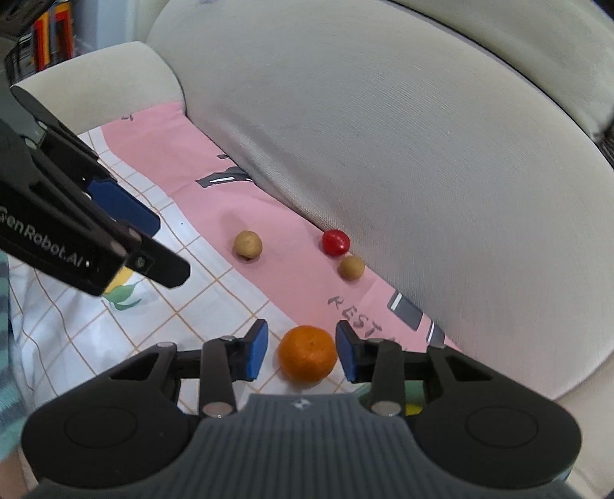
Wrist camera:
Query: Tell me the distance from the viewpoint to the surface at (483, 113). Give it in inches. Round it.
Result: ~9 in
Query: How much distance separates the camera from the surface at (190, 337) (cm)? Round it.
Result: ~22 cm
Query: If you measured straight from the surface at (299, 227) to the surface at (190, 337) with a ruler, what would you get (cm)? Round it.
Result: ~17 cm
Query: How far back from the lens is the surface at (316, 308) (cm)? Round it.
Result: ~27 cm
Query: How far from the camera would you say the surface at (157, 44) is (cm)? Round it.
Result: ~40 cm
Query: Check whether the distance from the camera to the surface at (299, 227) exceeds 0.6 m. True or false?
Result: False
